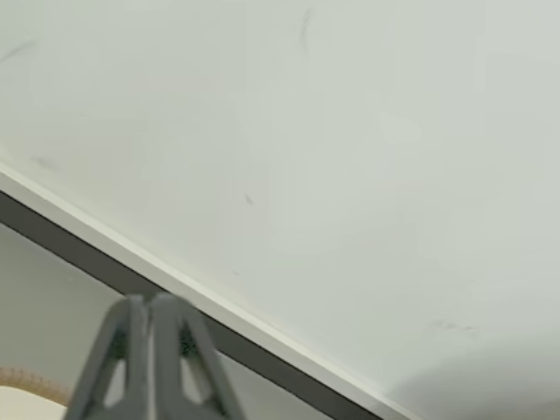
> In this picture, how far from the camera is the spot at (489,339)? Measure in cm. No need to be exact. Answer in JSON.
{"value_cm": 84}
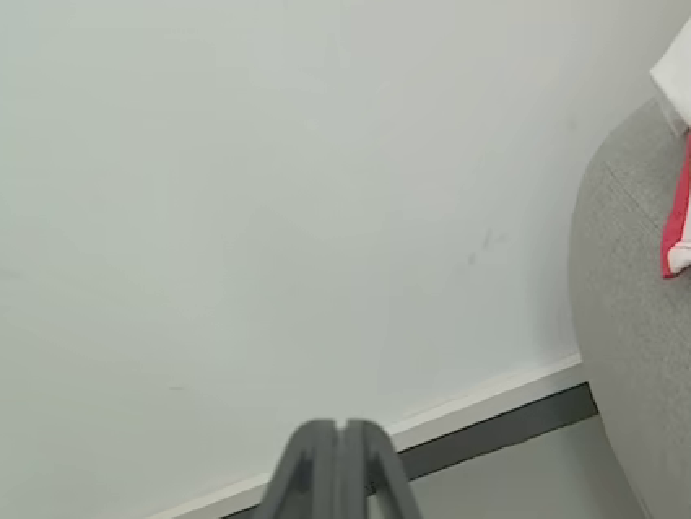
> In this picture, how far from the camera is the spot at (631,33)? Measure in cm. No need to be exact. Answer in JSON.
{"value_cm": 60}
